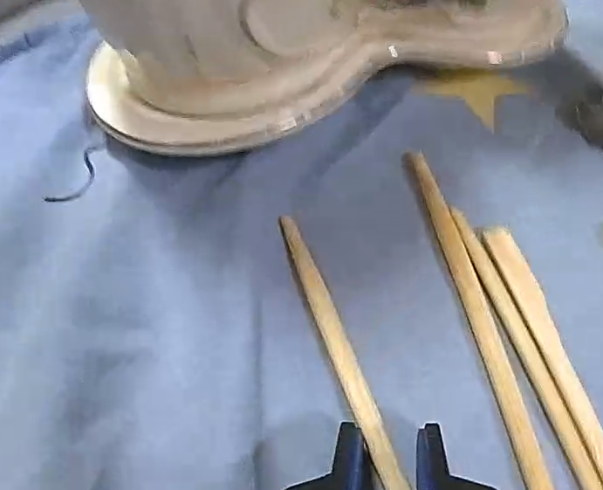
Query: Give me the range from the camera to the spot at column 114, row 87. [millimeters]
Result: 169mm
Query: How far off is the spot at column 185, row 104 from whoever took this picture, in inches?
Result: 6.1in
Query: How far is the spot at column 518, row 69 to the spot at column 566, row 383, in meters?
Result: 0.134m
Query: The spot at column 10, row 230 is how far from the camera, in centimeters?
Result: 15.7cm
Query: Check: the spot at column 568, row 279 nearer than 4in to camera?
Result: no
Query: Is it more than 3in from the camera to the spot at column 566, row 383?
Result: yes
